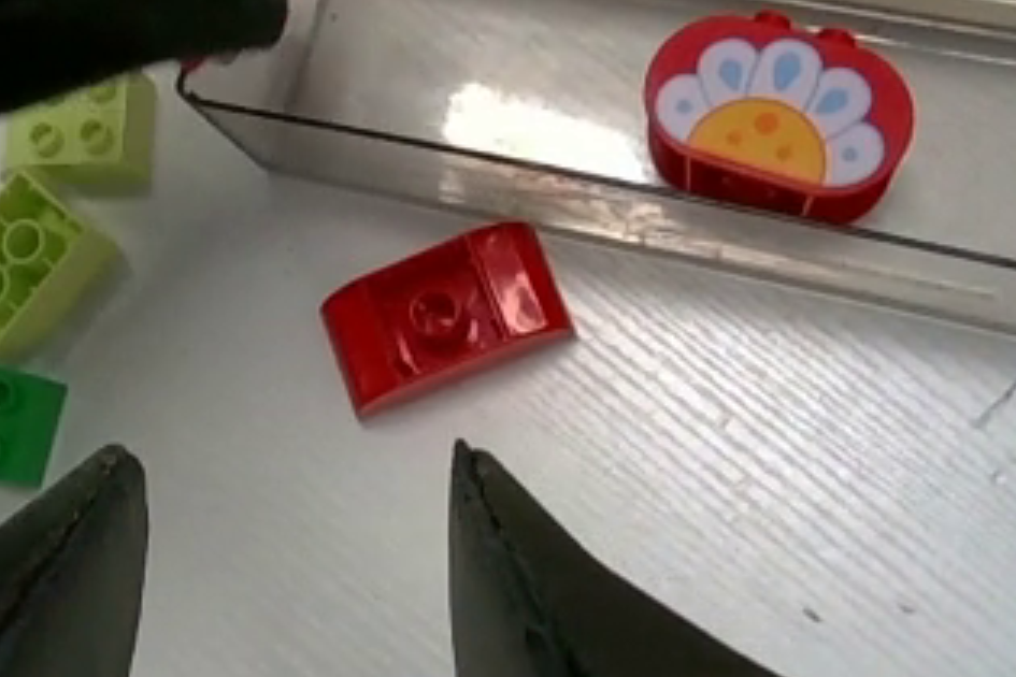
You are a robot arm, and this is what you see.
On the image's horizontal axis, does the red square plastic brick at (472,301) fall left or right of the green brick at (85,140)? Answer: right
Is the red square plastic brick at (472,301) less than 16 millimeters wide from edge to edge? Answer yes or no. Answer: no
Assuming the green brick at (85,140) stays put, should the red square plastic brick at (472,301) be carried down or up in the picture to reach it? Answer: up
